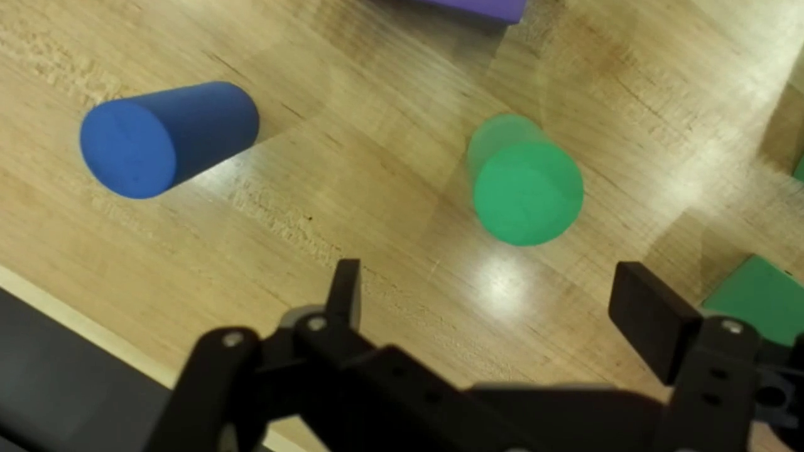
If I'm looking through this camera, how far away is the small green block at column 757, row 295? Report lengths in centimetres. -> Approximately 22.1 centimetres.
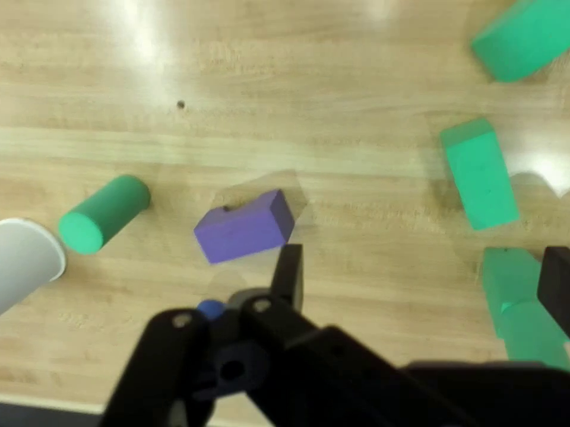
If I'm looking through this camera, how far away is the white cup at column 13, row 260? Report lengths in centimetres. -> Approximately 40.5 centimetres.
